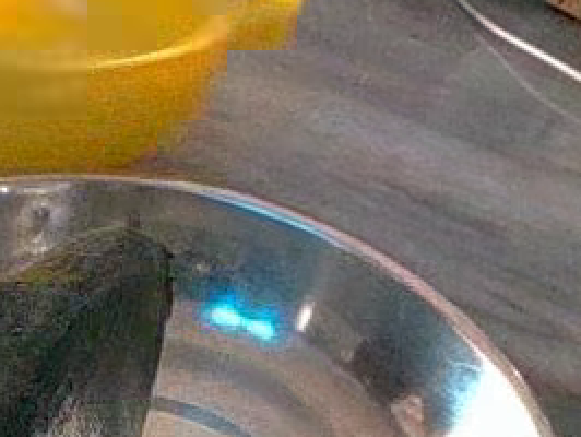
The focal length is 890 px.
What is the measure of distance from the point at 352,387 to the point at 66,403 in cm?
13.5

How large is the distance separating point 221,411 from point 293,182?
115 mm

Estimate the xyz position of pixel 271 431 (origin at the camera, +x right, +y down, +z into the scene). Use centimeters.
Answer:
(-0.4, 4.6, 19.3)

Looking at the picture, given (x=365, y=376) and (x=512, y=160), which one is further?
(x=512, y=160)

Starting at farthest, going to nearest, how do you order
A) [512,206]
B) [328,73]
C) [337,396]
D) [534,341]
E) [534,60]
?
1. [534,60]
2. [328,73]
3. [512,206]
4. [534,341]
5. [337,396]

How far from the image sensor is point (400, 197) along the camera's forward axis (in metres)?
0.305

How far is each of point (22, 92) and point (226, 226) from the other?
0.180ft

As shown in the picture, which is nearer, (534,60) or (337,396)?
(337,396)

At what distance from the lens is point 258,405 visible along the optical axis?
19.7 centimetres

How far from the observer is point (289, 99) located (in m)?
0.346

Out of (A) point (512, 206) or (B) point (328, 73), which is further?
(B) point (328, 73)

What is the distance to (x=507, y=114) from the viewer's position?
395 millimetres

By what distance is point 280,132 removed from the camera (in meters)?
0.321

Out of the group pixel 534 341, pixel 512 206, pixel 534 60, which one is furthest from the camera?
pixel 534 60

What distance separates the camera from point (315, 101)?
350 mm

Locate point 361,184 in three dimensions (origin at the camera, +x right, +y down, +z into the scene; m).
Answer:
(0.025, -0.012, 0.306)

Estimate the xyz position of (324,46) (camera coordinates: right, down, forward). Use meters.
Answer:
(0.016, -0.078, 0.401)

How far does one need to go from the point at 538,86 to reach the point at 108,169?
0.865 feet

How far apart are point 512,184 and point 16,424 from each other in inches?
11.56

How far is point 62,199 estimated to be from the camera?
7.96 inches

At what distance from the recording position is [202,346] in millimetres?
205

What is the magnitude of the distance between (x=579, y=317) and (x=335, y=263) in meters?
0.104

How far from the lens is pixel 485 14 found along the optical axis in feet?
1.641
